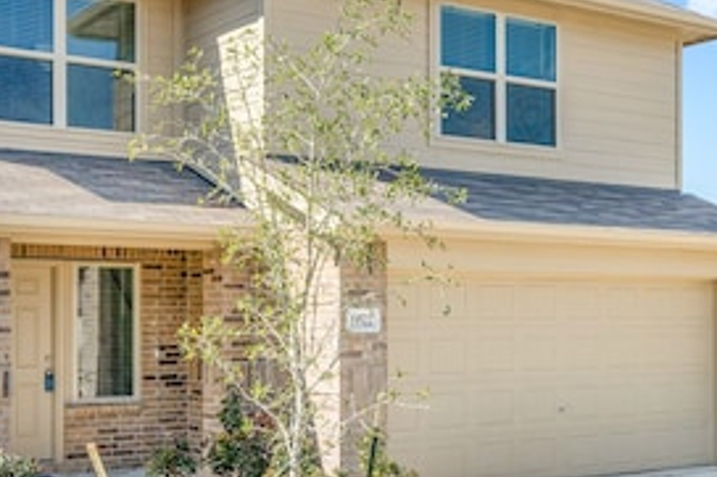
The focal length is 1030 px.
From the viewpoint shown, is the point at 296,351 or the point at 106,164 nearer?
the point at 296,351

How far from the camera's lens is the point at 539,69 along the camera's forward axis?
1279 centimetres

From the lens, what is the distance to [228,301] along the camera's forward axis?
10.7m

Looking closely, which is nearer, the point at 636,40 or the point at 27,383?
the point at 27,383

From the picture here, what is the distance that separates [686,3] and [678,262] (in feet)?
14.0

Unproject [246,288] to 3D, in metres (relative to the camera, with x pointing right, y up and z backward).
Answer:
(-1.16, -0.52, -10.60)

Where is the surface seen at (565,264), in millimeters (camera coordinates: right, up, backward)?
(2147, -287, -10925)

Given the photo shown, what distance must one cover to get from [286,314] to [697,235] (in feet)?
23.6

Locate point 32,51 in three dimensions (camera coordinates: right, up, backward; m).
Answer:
(-3.50, 2.00, -11.06)

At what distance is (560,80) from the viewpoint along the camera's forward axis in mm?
12920

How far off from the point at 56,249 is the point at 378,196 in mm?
3669

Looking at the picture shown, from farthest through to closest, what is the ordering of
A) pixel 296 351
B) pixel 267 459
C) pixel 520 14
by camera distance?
pixel 520 14 > pixel 267 459 > pixel 296 351

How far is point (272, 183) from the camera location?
981cm

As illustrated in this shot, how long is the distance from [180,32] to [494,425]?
18.7 feet

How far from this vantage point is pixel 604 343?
11551mm

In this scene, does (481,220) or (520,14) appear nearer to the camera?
(481,220)

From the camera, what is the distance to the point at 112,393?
11.2 metres

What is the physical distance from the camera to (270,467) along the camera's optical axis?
9.41 meters

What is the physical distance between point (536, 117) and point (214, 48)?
13.1 ft

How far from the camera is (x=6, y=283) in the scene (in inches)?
364

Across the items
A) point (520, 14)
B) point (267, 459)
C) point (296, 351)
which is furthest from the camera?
point (520, 14)

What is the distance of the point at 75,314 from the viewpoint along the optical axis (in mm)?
10969

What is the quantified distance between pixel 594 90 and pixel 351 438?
6.10 meters
